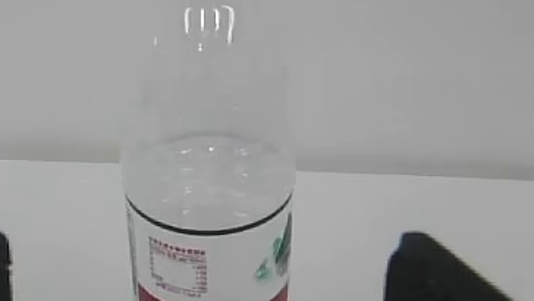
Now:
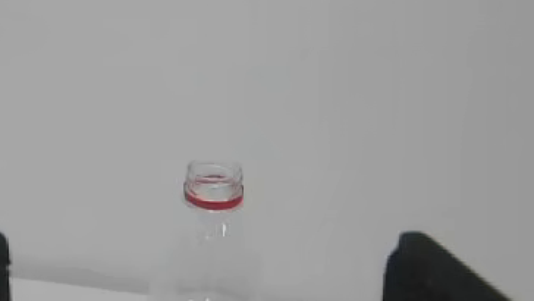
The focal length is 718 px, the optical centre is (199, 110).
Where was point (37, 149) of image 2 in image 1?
out of view
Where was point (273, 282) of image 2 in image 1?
[293, 138]
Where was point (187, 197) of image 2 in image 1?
out of view
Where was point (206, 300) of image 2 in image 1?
[207, 138]
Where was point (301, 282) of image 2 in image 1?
[328, 134]
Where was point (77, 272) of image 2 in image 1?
[45, 148]
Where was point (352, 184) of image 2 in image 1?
out of view
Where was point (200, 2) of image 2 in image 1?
out of view
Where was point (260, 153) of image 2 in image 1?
out of view
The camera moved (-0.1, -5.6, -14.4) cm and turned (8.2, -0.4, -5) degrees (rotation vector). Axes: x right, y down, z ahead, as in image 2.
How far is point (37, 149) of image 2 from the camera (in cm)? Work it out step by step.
In image 1: out of view, so can't triangulate
Depth by eye ≈ 62.8 cm
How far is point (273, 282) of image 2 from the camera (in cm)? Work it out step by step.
In image 1: (293, 138)
Lens distortion: small
Corrected for the turn = (293, 138) rotated by (-8.2, 0.4, 5) degrees = (292, 251)
Shift in y = 251 - 282 = -31 px
Pixels from centre = 251 - 110 = 141 px
Depth = (focal length · move down - pixels from centre · move ahead) / shift = (718 · (-5.6) - 141 · (-14.4)) / (-31) = (-4020.8 - (-2030.4)) / (-31) = -1990.4 / (-31) = 64.2 cm
